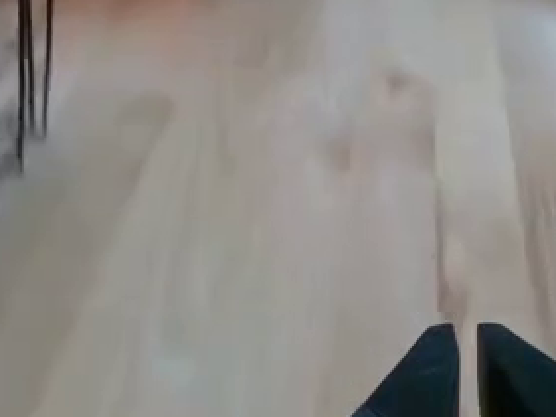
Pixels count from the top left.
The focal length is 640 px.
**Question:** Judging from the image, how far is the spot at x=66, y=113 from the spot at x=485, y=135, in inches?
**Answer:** About 8.8in apart.

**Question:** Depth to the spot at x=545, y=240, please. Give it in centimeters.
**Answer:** I'd say 31.2cm.

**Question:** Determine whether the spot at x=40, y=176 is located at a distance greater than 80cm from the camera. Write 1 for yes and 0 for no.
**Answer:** 0

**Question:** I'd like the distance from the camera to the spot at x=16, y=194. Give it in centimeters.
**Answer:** Approximately 29.4cm.

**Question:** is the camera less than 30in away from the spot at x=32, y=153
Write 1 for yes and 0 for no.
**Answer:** 1

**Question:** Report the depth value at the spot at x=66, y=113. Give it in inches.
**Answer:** Approximately 13.1in.

